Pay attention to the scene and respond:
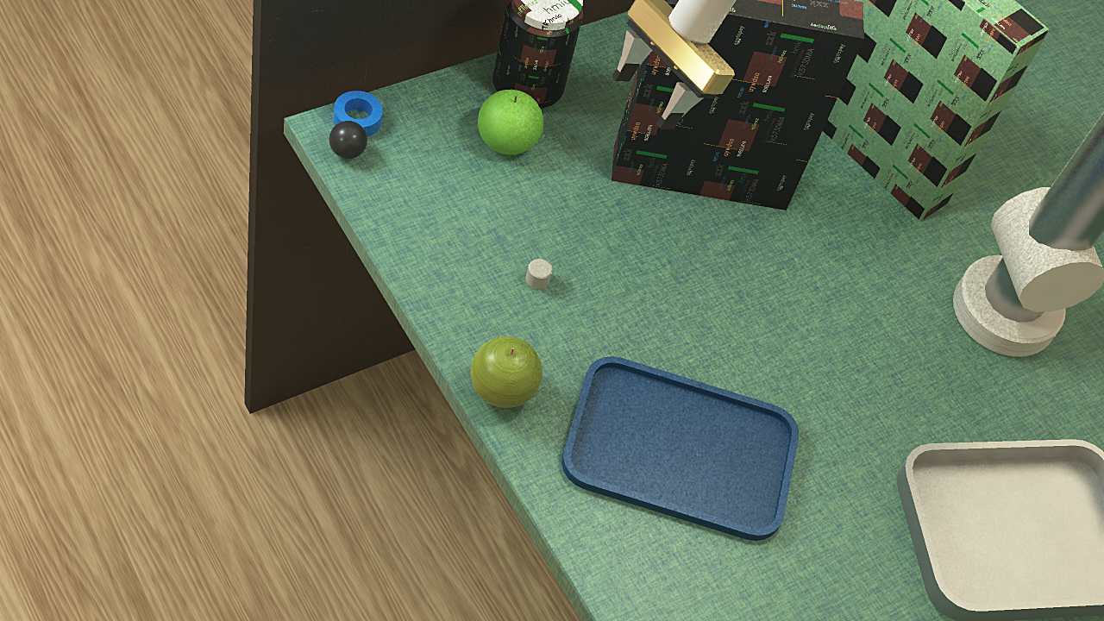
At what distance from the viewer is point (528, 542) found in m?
2.40

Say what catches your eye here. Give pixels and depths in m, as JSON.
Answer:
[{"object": "tray", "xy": [681, 448], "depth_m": 1.680}, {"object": "box", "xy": [931, 90], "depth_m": 1.808}]

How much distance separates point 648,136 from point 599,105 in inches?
5.91

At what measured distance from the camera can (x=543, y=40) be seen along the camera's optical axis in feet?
5.97

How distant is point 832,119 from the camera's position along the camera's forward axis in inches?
76.95

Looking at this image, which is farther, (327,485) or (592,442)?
(327,485)

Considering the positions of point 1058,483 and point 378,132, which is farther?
point 378,132

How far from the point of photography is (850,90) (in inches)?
75.08

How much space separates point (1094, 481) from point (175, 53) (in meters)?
1.77

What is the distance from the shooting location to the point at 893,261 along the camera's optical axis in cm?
187.8

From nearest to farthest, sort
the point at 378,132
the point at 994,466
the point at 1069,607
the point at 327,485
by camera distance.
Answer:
the point at 1069,607 → the point at 994,466 → the point at 378,132 → the point at 327,485

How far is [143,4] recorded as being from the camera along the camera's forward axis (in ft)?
9.47

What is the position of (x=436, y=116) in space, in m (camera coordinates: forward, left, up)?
(1.889, 0.134, 0.226)

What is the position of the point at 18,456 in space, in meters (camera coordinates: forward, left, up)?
(2.344, 0.773, -0.212)

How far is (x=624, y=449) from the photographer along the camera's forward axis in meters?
1.67

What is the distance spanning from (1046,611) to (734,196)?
0.58 meters

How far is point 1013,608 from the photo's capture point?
1.61 meters

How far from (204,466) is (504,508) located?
1.467 feet
